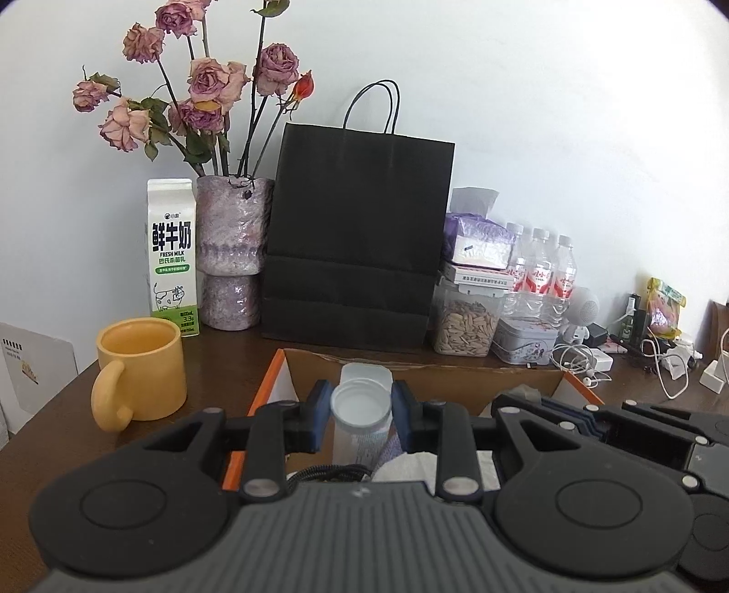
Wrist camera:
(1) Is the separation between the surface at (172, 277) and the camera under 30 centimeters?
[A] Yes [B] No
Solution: B
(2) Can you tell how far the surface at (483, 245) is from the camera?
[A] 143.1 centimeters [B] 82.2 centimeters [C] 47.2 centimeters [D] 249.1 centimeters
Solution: C
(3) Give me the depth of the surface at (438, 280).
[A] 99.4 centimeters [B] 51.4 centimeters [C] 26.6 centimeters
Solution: B
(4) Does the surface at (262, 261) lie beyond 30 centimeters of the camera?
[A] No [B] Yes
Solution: B
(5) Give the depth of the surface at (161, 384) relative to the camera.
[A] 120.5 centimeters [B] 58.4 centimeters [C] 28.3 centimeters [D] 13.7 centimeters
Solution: C
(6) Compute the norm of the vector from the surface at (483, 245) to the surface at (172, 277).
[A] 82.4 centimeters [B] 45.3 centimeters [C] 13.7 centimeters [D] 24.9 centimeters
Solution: B
